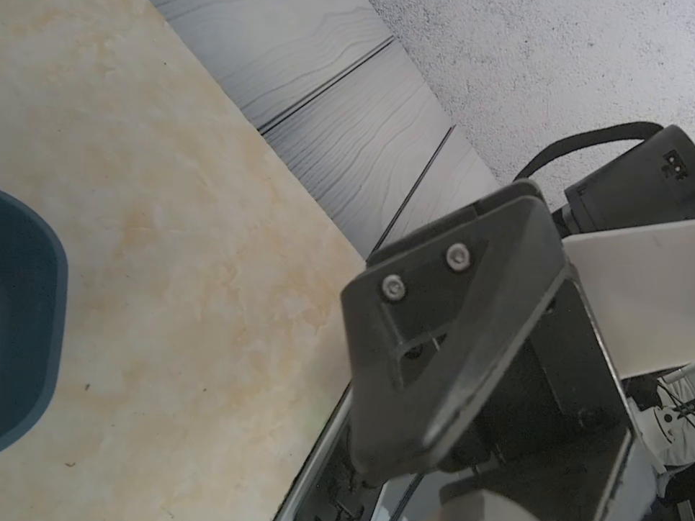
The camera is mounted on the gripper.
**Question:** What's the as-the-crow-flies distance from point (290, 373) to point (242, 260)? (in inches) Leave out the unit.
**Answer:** 5.0

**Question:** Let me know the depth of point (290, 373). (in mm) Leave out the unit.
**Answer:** 527

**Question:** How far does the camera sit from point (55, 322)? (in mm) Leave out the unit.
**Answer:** 337

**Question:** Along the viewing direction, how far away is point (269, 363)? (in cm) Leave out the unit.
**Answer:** 51.7

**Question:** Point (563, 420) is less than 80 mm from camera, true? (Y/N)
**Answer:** N

